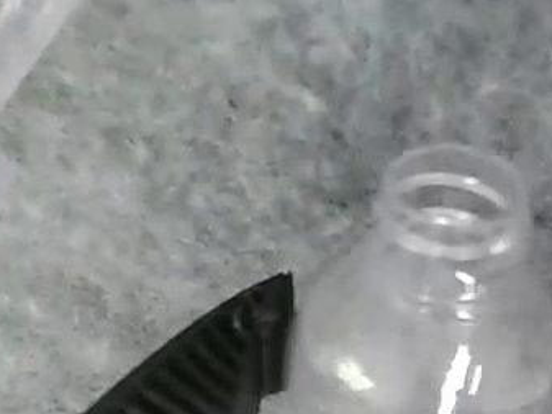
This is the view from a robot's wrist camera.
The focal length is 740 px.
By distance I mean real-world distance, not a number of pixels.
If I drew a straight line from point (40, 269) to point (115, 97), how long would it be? approx 41 mm
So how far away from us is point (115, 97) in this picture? Depth: 117 mm.
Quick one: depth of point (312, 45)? Roughly 104 mm from the viewpoint.
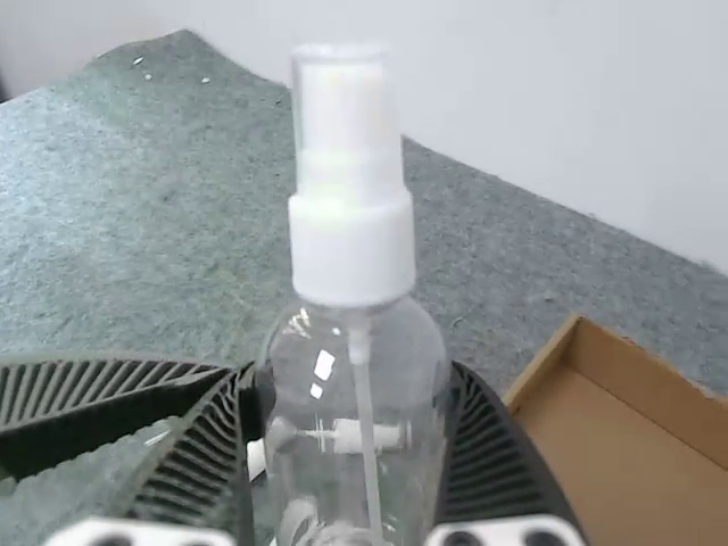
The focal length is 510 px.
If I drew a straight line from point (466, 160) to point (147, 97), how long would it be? approx 378 mm
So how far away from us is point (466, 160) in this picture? Depth: 533 mm.
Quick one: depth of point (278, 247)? Roughly 440 mm from the viewpoint.
